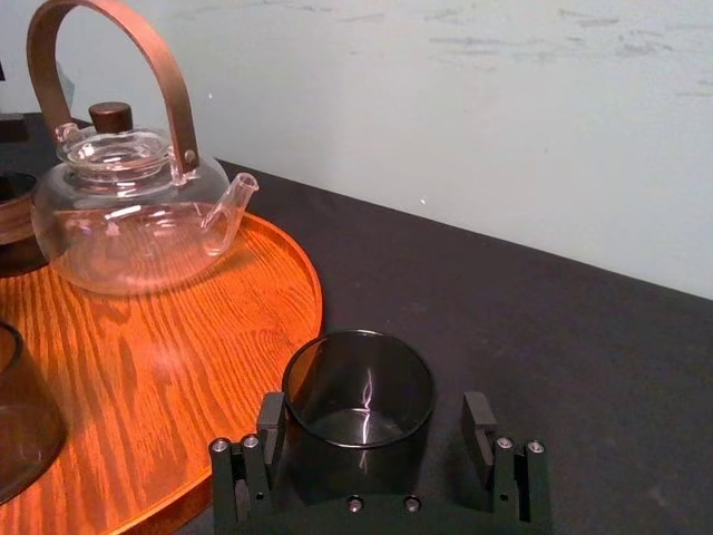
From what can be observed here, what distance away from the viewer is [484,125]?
1.258 ft

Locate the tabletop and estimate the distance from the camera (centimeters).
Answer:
(557, 334), 30.6 centimeters

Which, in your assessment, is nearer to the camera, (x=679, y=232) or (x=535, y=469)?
(x=535, y=469)

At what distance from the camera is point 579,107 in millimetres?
340

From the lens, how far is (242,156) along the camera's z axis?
0.554 metres

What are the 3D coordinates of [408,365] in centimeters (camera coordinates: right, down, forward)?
(2.4, 4.4, 21.2)

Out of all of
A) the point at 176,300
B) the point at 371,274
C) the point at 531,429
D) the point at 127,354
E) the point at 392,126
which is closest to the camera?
the point at 531,429

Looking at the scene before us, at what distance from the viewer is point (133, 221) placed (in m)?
0.293

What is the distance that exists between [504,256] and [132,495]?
323mm

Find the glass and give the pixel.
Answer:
(357, 385)

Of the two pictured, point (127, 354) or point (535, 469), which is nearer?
point (535, 469)

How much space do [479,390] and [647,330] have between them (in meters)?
0.146

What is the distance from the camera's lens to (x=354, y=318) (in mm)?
316

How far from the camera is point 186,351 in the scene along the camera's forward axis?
28.0 centimetres

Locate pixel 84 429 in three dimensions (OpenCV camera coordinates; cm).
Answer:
(-14.6, 8.2, 23.0)

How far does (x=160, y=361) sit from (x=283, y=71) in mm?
335

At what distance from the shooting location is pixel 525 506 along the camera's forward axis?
139 millimetres

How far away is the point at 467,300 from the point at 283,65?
317 millimetres

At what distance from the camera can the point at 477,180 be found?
0.410 metres
